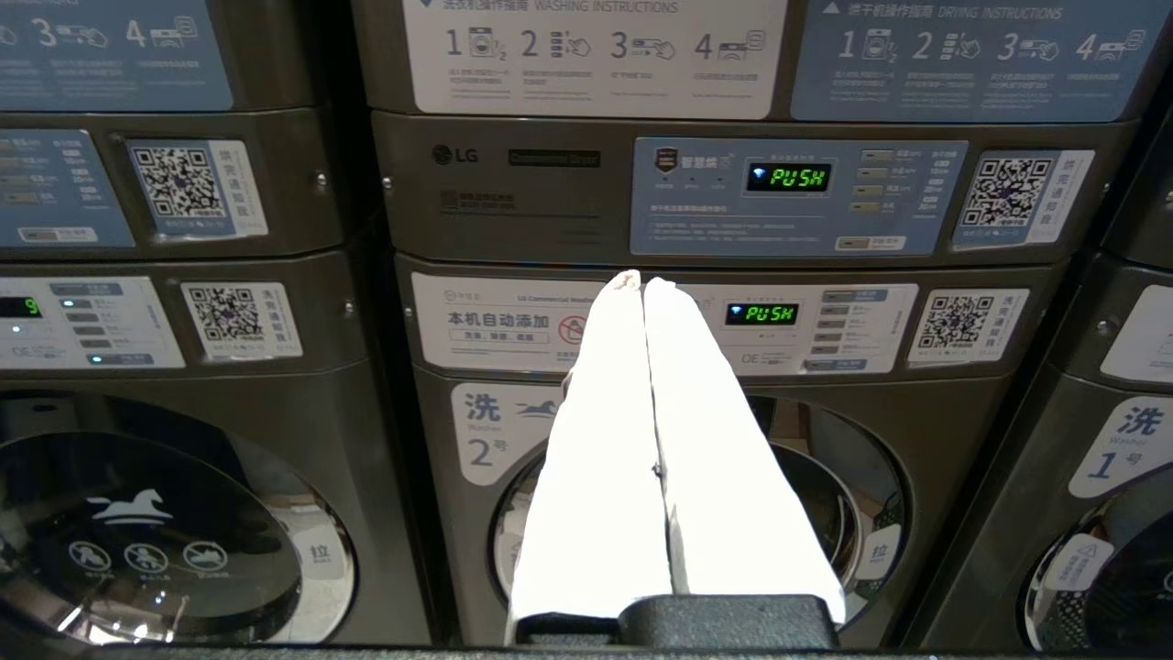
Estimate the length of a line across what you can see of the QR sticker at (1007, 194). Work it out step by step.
Real span: about 6.2 cm
Endpoints: (1006, 225), (1009, 158)
Span in pixels = sqrt((1009 - 1006)^2 + (225 - 158)^2) = 67 px
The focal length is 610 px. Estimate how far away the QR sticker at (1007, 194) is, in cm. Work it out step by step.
Distance from the camera = focal length * real span / span in pixels = 610 * 6.2 / 67 = 56.4 cm
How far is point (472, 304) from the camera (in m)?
0.581
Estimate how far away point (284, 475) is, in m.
0.709
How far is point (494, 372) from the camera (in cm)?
62.2
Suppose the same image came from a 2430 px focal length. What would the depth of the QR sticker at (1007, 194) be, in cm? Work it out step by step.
Distance from the camera = focal length * real span / span in pixels = 2430 * 6.2 / 67 = 224.9 cm
